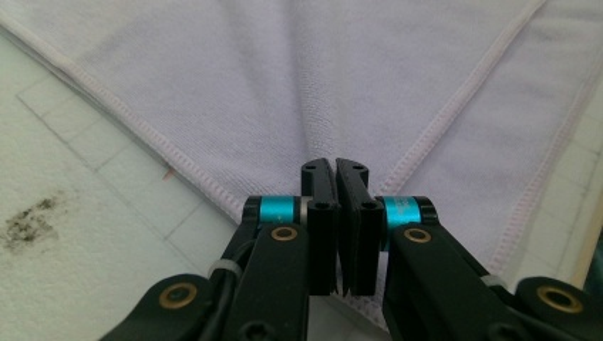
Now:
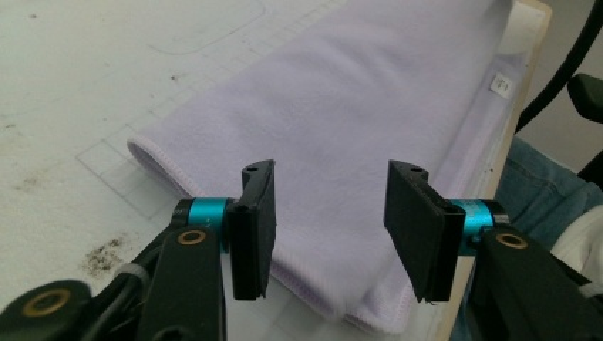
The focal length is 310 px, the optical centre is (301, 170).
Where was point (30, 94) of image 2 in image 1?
out of view
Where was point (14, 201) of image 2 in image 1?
out of view
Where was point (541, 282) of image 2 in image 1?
on the gripper
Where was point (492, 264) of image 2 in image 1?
on the gripper
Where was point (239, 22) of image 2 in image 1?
out of view
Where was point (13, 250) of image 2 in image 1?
out of view
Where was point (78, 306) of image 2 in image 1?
on the gripper
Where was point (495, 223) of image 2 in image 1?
on the gripper
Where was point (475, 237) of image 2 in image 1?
on the gripper
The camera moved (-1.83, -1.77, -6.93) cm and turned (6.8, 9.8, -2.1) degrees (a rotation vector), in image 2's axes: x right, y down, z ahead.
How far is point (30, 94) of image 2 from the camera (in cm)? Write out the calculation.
Match in image 1: out of view, so can't triangulate
Estimated depth ≈ 22.6 cm
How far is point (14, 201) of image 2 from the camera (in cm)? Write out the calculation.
Match in image 1: out of view, so can't triangulate
Estimated depth ≈ 17.7 cm
